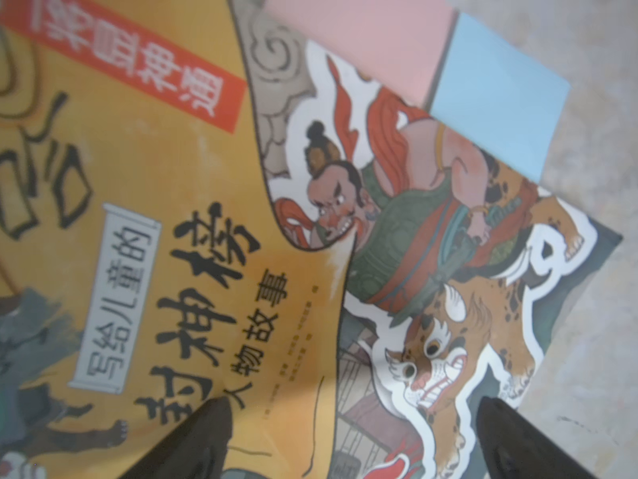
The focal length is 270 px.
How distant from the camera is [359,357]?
0.097 m

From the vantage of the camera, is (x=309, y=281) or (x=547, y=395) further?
(x=547, y=395)

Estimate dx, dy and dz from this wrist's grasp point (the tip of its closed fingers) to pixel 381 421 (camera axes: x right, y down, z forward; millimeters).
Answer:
(16, 15, 10)

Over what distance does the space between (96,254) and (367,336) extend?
0.282ft

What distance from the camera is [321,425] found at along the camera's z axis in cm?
9.9

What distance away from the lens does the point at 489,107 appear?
83mm

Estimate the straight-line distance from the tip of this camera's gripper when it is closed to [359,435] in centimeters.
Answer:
2.3

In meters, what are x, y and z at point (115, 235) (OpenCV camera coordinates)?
(-0.056, -0.001, 0.080)

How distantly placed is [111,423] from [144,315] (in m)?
0.036

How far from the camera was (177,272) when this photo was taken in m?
0.084

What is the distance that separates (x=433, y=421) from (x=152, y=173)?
13.2cm

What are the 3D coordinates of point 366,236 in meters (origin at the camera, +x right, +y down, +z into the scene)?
(0.016, -0.001, 0.088)

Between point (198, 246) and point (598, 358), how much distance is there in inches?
6.98

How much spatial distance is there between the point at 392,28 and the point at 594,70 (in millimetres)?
73

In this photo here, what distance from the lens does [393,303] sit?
94mm

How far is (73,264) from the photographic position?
0.080 m

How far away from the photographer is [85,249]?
0.080m

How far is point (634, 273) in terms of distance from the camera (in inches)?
4.15

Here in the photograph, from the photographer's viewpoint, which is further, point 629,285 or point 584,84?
point 629,285

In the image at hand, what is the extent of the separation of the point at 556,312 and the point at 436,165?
8.3 cm

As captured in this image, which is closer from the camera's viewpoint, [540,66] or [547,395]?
[540,66]

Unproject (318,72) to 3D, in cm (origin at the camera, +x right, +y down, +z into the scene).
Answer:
(0.0, -4.3, 7.6)

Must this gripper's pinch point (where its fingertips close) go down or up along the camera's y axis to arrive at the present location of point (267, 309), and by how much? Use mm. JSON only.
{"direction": "up", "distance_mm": 32}

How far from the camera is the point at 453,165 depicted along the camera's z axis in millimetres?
86

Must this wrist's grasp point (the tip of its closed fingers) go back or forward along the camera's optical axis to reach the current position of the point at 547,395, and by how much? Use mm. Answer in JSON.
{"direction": "forward", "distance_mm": 20}
